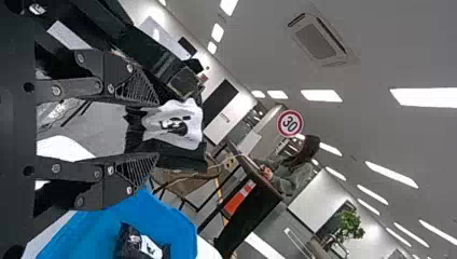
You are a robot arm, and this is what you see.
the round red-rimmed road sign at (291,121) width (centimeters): 44.0
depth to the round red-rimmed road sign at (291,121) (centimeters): 400.0
